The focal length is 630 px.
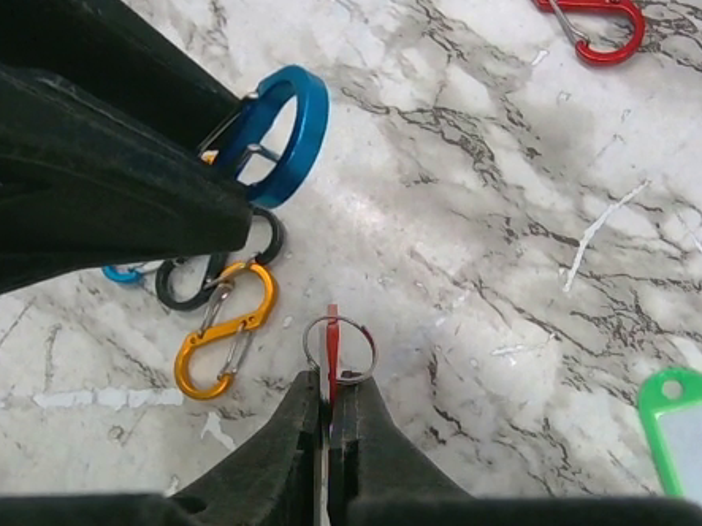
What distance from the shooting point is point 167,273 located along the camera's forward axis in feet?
0.746

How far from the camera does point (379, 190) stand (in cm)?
21.8

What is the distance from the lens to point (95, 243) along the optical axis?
101mm

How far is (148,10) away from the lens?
10.49 inches

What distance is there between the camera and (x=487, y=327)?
0.196 meters

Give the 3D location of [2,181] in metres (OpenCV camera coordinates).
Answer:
(-0.044, -0.010, 0.081)

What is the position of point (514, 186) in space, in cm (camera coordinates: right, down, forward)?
(5.3, -2.5, 20.5)

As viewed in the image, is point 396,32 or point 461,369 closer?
point 461,369

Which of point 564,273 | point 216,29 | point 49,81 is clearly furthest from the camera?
point 216,29

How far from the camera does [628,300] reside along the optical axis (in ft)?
0.613

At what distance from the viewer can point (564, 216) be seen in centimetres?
19.9

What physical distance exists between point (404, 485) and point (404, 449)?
15 mm

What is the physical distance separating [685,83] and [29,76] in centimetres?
19.4

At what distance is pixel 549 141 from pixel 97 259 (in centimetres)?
15.3

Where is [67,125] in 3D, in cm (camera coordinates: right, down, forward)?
(-3.4, -1.6, 7.6)

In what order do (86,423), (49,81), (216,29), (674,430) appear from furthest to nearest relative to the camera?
(216,29) > (86,423) > (674,430) > (49,81)

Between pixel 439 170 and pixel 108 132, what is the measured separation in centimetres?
14.7

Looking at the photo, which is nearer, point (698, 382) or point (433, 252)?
point (698, 382)

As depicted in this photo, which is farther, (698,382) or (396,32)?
(396,32)

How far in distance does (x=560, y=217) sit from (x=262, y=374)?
111 millimetres

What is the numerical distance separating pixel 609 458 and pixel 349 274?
99mm

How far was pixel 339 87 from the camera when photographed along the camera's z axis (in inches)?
9.15

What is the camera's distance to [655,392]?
177 millimetres
